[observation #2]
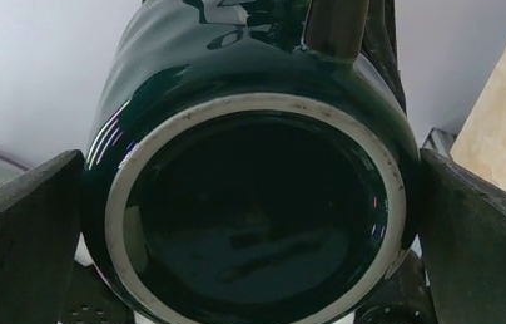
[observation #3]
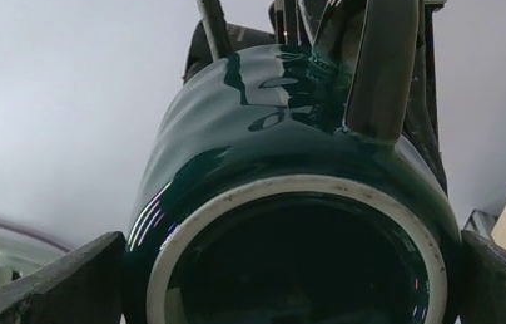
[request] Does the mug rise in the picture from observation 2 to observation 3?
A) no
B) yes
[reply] A
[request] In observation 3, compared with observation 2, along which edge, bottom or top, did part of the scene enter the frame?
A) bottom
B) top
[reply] B
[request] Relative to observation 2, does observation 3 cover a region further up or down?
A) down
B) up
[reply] B
